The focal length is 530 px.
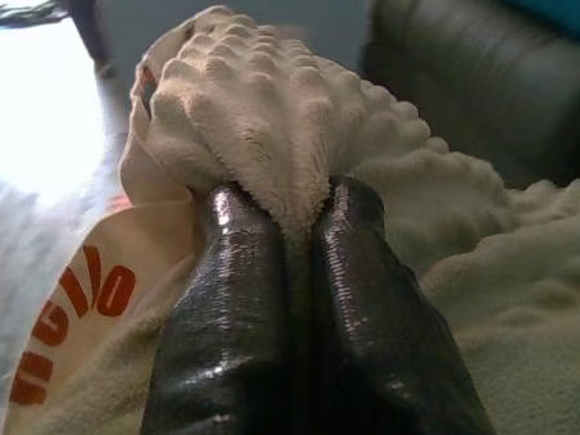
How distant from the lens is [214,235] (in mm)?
75

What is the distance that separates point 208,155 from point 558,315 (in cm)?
7.1

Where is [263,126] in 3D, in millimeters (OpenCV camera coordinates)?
(-5, -17, 95)

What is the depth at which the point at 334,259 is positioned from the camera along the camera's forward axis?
0.070 meters

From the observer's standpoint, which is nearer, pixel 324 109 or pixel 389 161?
pixel 324 109

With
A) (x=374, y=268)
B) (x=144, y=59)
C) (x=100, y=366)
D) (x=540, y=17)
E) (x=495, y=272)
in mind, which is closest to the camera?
(x=374, y=268)

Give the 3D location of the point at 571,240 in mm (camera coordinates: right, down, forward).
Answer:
(63, 5, 122)

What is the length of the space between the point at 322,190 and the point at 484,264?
4.4 centimetres

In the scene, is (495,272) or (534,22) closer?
(495,272)

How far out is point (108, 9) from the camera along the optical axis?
0.676m

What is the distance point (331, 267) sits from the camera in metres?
0.070

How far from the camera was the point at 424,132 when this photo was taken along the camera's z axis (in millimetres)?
155

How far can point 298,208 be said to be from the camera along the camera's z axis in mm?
83

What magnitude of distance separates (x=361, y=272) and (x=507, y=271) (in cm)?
5.5

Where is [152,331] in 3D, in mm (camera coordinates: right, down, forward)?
(-25, 21, 95)

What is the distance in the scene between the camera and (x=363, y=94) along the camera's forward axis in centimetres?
15.0

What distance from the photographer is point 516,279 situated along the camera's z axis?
0.110 metres

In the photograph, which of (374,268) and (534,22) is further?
(534,22)

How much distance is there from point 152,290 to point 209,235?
41 millimetres

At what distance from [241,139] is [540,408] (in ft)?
0.206

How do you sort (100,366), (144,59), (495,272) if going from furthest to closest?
(144,59)
(495,272)
(100,366)

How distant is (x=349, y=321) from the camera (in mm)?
63
